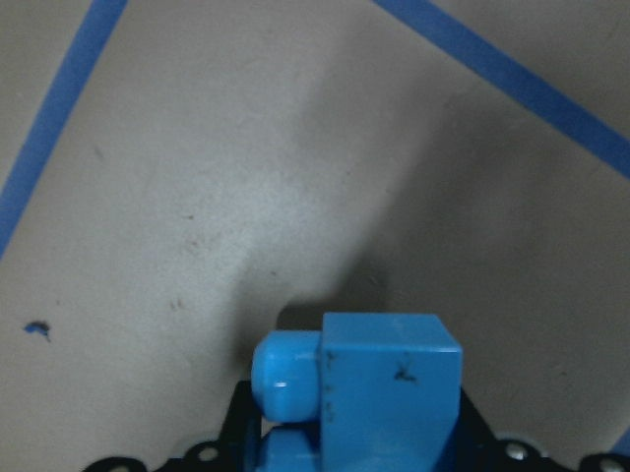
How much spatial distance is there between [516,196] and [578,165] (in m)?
0.023

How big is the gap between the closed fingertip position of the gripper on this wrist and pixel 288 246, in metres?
0.059

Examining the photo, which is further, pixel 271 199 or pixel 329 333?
pixel 271 199

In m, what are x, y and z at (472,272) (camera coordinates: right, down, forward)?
(0.055, 0.012, 0.163)

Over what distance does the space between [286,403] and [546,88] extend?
13.1cm

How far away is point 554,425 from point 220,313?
13.2 cm

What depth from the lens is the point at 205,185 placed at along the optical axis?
0.159 meters

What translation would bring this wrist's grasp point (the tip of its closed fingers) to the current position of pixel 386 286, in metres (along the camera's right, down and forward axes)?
(0.012, -0.040, 0.004)

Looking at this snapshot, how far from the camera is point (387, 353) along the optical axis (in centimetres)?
12.1

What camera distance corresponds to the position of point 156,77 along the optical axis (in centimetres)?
15.3

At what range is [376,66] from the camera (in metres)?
0.151

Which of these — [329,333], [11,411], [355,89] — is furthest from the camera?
[11,411]

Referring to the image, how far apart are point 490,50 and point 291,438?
0.139 m

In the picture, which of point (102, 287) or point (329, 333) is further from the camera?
point (102, 287)

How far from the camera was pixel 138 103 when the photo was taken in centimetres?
15.5

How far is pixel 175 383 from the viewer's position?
6.76 inches

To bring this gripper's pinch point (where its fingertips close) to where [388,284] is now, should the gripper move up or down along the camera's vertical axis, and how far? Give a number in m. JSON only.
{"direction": "up", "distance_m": 0.041}

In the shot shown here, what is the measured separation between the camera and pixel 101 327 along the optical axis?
0.169 meters

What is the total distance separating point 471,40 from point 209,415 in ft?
0.534

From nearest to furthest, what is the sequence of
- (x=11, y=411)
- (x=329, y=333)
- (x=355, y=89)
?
(x=329, y=333) < (x=355, y=89) < (x=11, y=411)

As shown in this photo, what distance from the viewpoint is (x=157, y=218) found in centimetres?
16.1

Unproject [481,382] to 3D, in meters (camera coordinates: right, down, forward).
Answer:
(0.061, 0.054, 0.169)

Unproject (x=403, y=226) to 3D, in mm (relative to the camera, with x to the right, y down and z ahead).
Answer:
(30, -4, 160)

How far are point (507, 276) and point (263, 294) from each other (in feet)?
0.287

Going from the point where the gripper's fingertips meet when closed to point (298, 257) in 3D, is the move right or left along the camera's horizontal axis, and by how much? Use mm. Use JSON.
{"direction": "left", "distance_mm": 19}

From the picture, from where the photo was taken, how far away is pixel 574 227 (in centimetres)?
15.9
